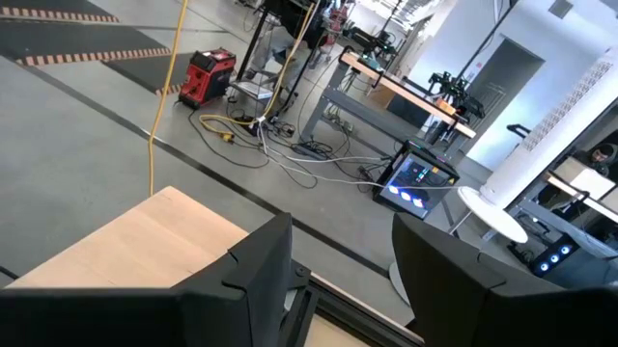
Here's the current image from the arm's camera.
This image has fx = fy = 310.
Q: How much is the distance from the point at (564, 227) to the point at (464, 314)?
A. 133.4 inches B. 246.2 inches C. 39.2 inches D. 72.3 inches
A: A.
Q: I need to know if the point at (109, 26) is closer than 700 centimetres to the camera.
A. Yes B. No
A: A.
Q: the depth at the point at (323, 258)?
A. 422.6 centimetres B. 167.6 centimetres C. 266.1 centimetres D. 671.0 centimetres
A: B.
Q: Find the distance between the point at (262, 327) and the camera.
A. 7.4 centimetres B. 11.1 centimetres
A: A.
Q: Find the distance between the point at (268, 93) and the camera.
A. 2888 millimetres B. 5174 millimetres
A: A.
